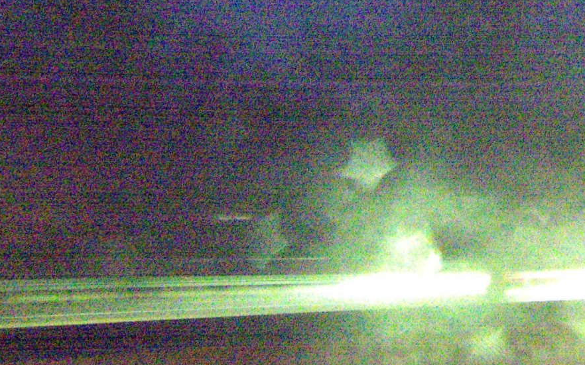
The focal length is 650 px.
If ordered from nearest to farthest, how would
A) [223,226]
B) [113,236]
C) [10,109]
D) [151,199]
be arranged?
[10,109] → [151,199] → [113,236] → [223,226]

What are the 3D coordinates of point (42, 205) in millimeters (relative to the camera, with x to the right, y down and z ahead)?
(-9422, 936, 28124)

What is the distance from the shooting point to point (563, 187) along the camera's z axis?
37.7 metres

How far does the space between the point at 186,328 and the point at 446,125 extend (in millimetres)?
28269

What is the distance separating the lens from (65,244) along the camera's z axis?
28929mm

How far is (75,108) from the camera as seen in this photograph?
29.0 meters

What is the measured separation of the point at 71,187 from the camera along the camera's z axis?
28915 millimetres

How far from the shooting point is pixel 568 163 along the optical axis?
3625 cm

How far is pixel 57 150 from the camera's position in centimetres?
2911

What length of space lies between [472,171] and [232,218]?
16.4 m

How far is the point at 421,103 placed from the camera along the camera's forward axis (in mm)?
32060

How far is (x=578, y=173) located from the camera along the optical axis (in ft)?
126

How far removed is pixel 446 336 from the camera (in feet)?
11.9

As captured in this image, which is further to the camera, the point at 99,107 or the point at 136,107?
the point at 99,107

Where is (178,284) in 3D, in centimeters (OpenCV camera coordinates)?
(-345, 309, 2152)

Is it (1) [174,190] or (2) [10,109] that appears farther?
(1) [174,190]

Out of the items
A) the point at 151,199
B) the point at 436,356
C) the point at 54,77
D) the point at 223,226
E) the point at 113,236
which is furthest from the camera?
the point at 223,226

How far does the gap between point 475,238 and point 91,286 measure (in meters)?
21.9

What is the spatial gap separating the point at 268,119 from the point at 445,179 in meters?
11.5

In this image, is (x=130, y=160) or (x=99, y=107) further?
(x=99, y=107)

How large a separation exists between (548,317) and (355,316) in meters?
1.51

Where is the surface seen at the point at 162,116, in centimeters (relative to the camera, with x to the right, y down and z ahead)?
(-531, -263, 2988)

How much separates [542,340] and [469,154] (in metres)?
28.3
